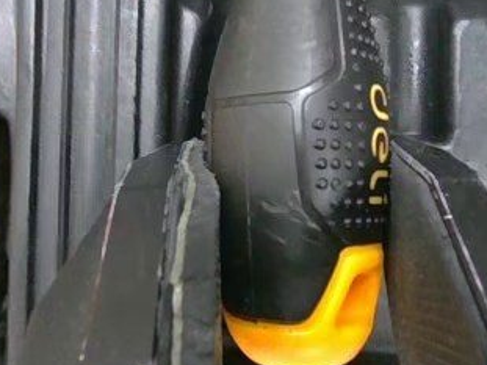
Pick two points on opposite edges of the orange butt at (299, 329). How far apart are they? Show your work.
True size ≈ 2.0 cm
Endpoints: (249, 357), (381, 286)
Size in pixels = sqrt((381 - 249)^2 + (357 - 286)^2) = 150 px
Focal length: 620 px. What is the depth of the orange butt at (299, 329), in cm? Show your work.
Distance from the camera = focal length * true size / size in pixels = 620 * 2.0 / 150 = 8.3 cm
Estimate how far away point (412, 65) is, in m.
0.118
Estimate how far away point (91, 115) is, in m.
0.102
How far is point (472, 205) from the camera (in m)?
0.070
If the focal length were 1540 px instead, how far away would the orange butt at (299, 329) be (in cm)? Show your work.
Distance from the camera = focal length * true size / size in pixels = 1540 * 2.0 / 150 = 20.5 cm
